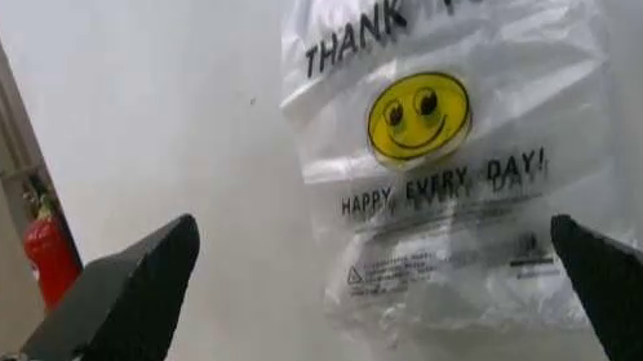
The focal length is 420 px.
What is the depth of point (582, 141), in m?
0.356
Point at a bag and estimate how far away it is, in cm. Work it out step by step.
Location: (446, 105)
Edge pixels: (288, 119), (610, 115)
Size in pixels = sqrt((610 - 288)**2 + (119 - 115)**2) = 322 px
Actual size ~ 32.3 cm
Distance = focal length * actual size / size in pixels = 420 * 32.3 / 322 = 42.1 cm
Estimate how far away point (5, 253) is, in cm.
219.7
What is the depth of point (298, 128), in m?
0.500
